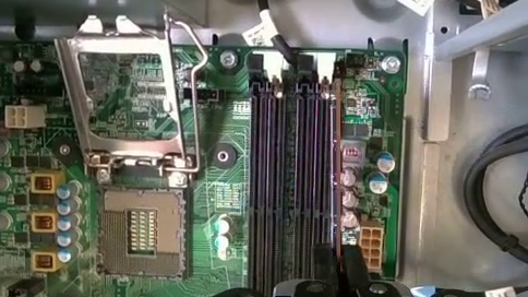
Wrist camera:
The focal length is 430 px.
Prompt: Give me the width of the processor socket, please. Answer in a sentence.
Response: To grasp the processor socket, the gripper must open about 1.6 in.

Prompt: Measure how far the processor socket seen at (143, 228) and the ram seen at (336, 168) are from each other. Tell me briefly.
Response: Straight-line distance, the processor socket to the ram: 3.7 in.

